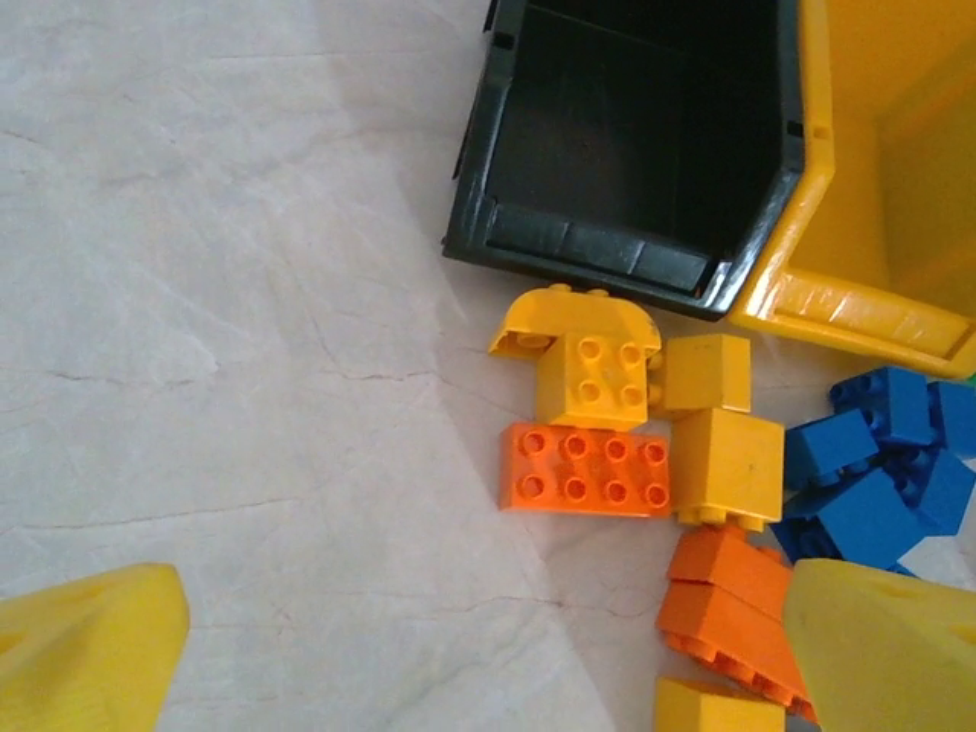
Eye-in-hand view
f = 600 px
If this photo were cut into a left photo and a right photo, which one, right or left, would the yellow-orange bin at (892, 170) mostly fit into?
Right

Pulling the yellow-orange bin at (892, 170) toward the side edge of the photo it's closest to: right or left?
Right

